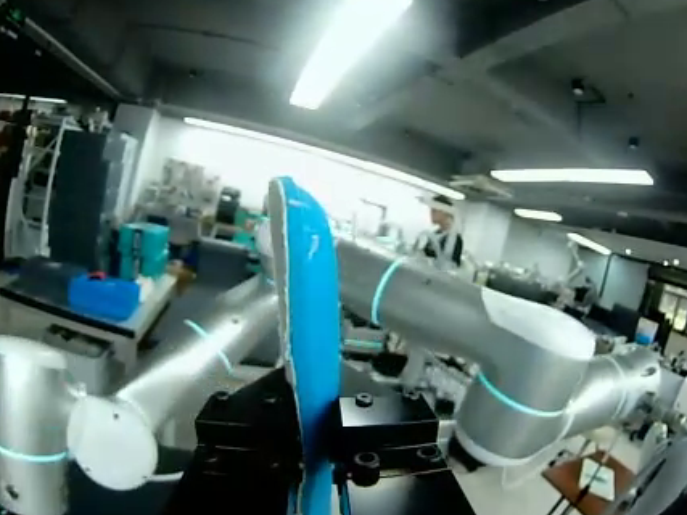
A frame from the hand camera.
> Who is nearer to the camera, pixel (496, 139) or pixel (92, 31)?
Pixel (92, 31)
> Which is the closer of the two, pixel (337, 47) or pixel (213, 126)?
Pixel (337, 47)
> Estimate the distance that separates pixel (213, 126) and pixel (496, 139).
13.3 ft
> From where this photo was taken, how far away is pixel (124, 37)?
9.9 ft
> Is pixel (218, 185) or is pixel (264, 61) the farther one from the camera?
Pixel (218, 185)
